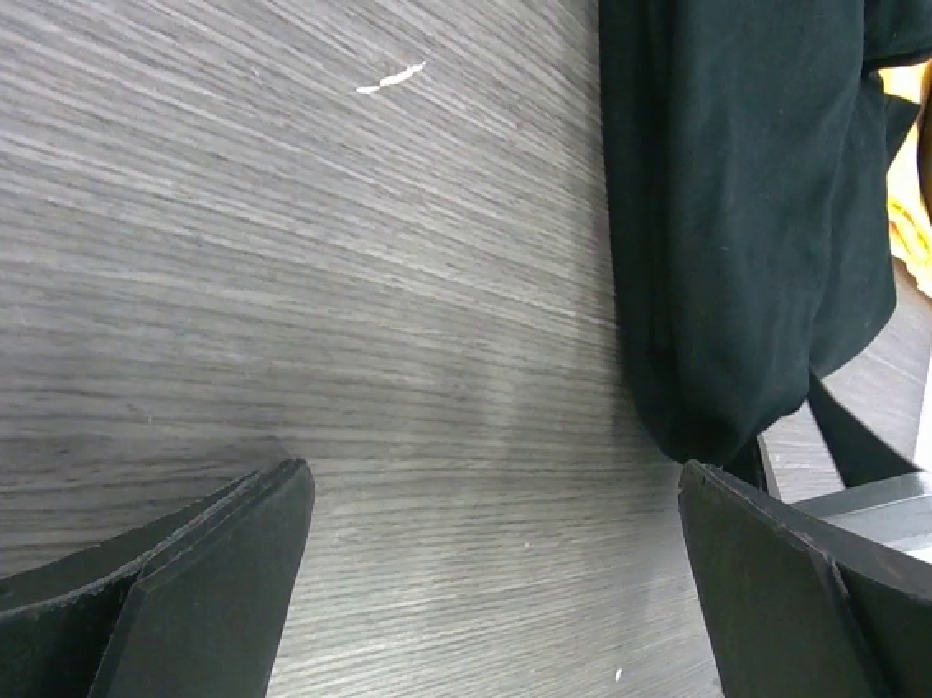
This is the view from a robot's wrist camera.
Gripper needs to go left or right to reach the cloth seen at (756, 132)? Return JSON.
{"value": "right"}
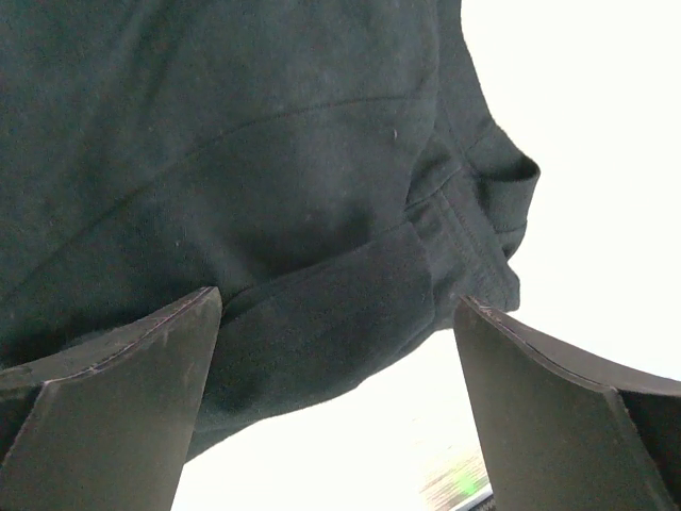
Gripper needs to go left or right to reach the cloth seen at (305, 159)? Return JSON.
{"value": "left"}
